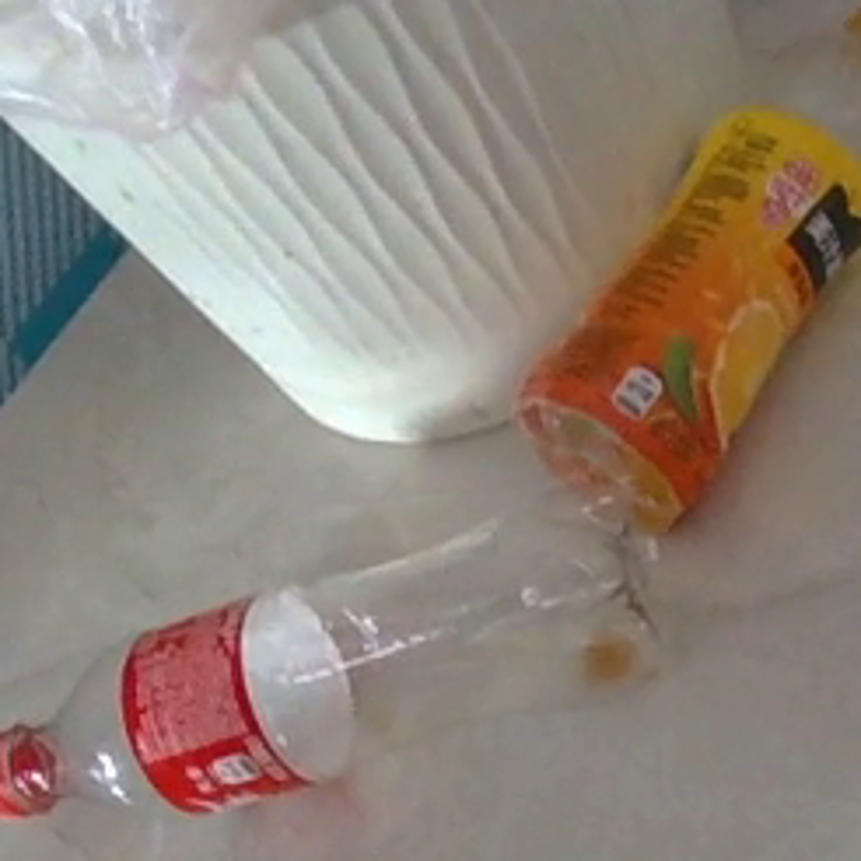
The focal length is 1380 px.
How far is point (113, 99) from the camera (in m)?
0.35
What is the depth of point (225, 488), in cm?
55.5
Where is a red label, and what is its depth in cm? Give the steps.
Pixel: (197, 736)
Opposite edges: (174, 626), (230, 803)
Span in pixels = √((230 - 174)² + (803 - 626)²) = 186 px
Real span ≈ 5.6 cm
Distance = focal length × real span / span in pixels = 1380 × 5.6 / 186 = 41.5 cm
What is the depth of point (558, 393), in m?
0.40
